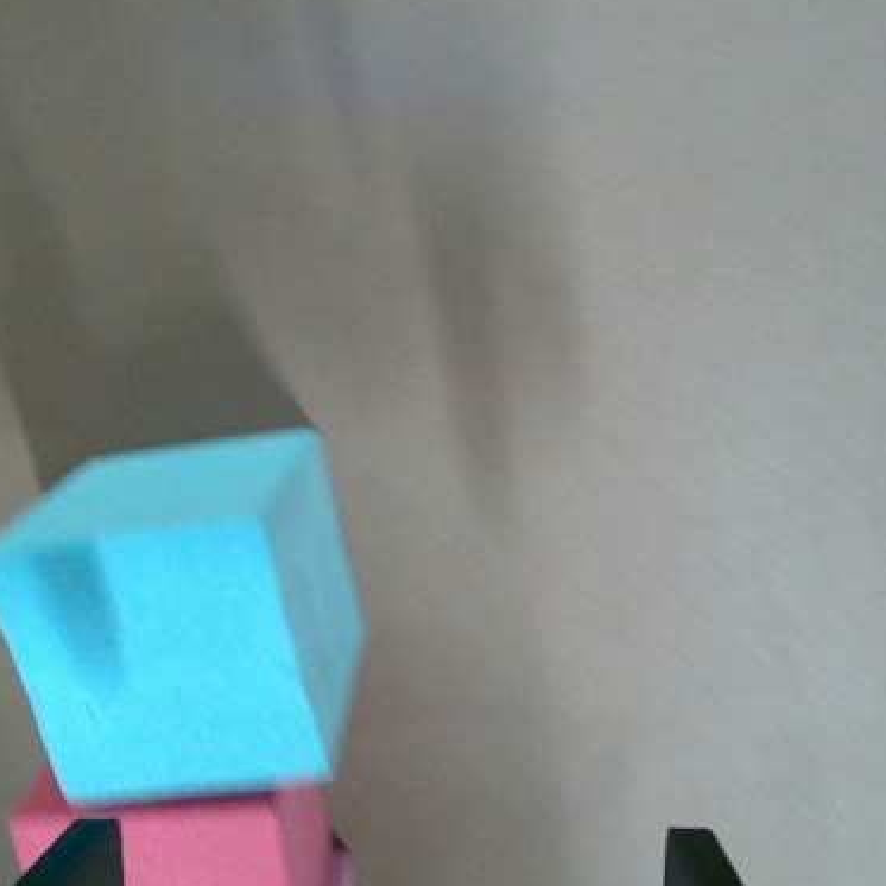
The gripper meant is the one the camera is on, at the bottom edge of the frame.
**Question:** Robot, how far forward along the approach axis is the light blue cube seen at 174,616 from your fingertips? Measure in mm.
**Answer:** 12 millimetres

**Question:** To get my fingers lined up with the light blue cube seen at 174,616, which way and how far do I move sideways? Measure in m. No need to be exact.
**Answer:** left: 0.04 metres

